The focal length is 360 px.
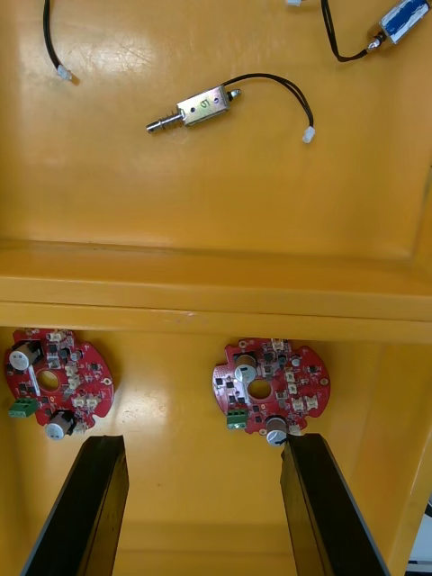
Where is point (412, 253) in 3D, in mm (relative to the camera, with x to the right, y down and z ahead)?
(147, -19, 252)

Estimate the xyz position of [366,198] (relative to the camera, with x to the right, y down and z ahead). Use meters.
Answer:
(0.110, -0.056, 0.243)

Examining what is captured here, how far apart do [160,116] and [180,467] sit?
0.286 meters

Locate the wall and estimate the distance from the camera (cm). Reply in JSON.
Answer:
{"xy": [216, 297], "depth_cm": 19.7}

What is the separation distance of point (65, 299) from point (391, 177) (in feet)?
0.735

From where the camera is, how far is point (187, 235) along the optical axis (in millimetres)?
249

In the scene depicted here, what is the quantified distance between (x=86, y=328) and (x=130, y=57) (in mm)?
167

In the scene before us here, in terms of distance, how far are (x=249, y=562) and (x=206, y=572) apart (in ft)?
0.142

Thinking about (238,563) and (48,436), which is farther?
(238,563)

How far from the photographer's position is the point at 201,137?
0.230m

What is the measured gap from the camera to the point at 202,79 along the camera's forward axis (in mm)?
220

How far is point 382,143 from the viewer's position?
0.233 m

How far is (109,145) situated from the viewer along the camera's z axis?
231mm

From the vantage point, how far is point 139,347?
27.7 centimetres

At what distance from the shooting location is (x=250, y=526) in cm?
33.6

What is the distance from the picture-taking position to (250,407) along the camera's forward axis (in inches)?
11.37

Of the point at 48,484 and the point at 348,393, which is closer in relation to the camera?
the point at 348,393

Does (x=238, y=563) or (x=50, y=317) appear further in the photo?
(x=238, y=563)
